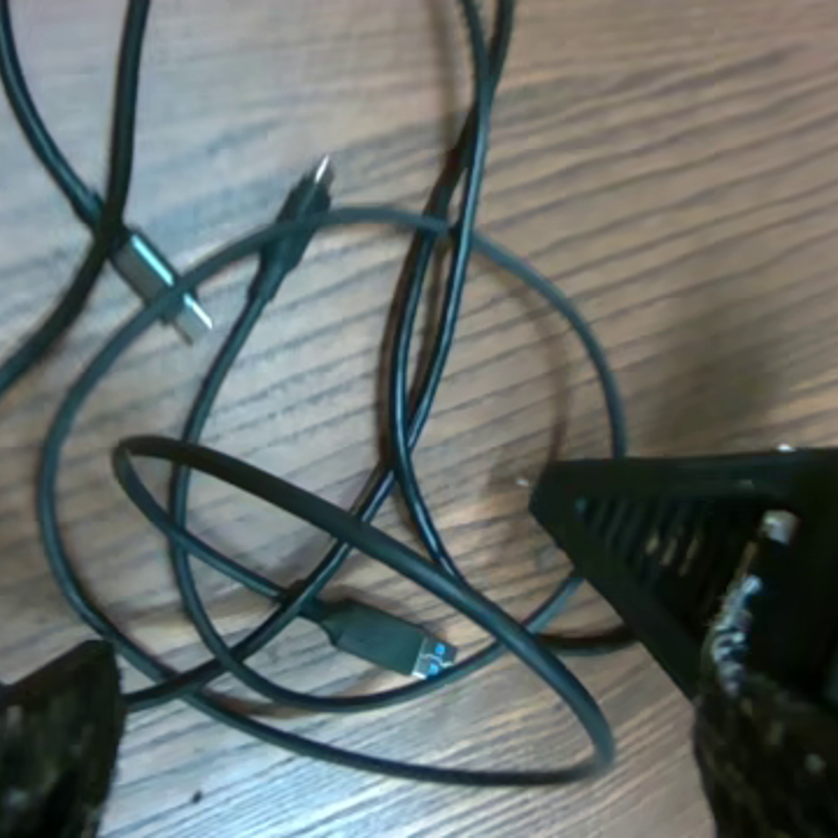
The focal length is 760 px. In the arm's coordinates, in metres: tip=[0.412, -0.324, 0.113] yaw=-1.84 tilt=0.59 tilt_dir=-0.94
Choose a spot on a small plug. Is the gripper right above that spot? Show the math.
Small plug: pixel (387, 641)
Spot straight below the gripper: (248, 540)
Offset right in the picture ~ 0.037 m
Offset up in the picture ~ -0.029 m
Picture right, in the arm's axes = (cos(yaw), sin(yaw)) = (cos(-1.84), sin(-1.84)) = (-0.266, -0.964)
Picture up, in the arm's axes = (-sin(yaw), cos(yaw)) = (0.964, -0.266)
Move = offset right * picture right + offset up * picture up = 0.037 * (-0.266, -0.964) + (-0.029) * (0.964, -0.266) = (-0.038, -0.028) m
New position = tip + move = (0.412, -0.324) + (-0.038, -0.028) = (0.374, -0.352) m
Length of the move = sqrt((-0.038)**2 + (-0.028)**2) = 0.047 m
Lined up (within 0.02 m)? 0.047 >= 0.02, so no
